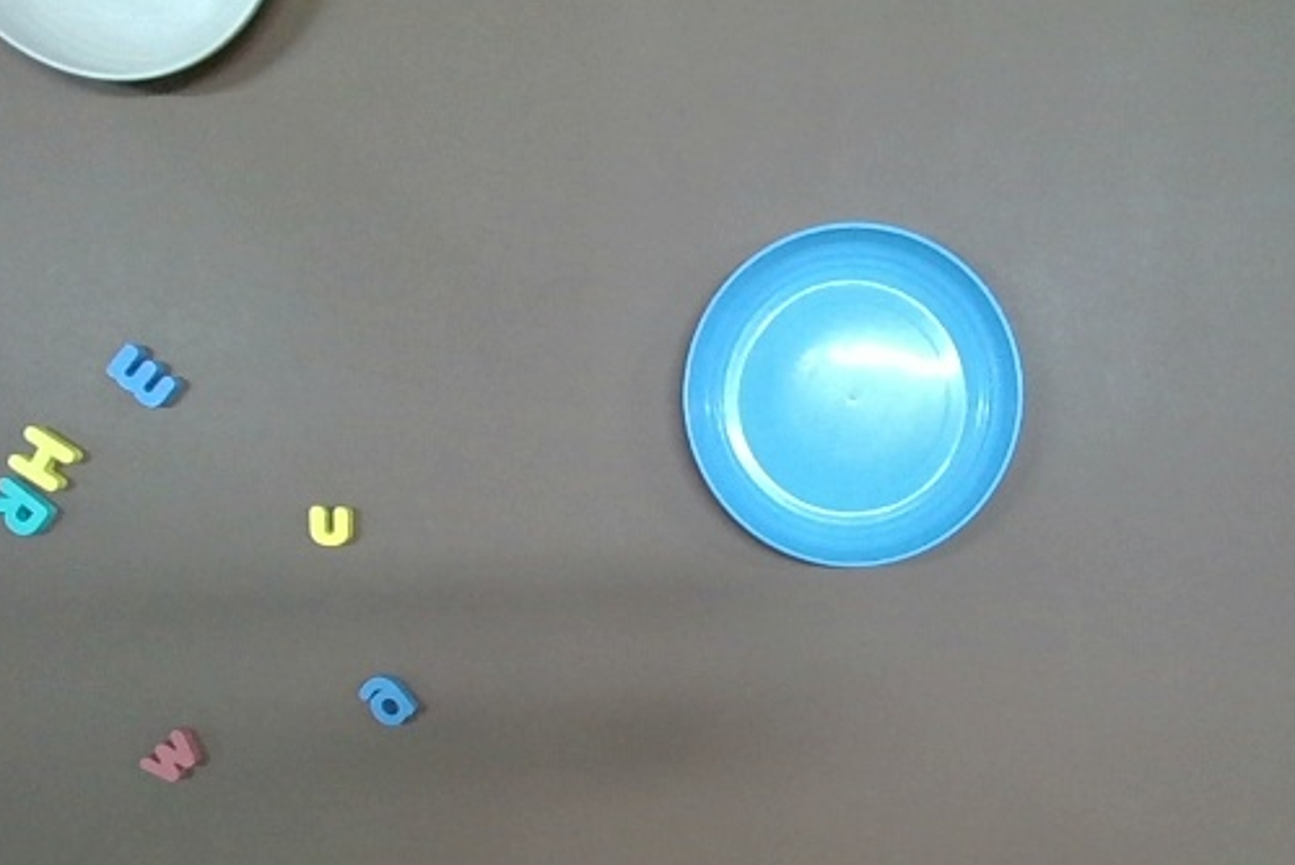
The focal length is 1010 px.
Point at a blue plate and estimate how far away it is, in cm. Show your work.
Pixel: (855, 380)
Edge pixels: (852, 224), (852, 564)
Span in the image = 564 - 224 = 340 px
True span ≈ 19.7 cm
Distance from the camera = focal length · true span / span in the image = 1010 · 19.7 / 340 = 58.5 cm
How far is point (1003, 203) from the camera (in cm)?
58.9
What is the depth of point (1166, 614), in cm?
62.6
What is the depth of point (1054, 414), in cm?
60.7
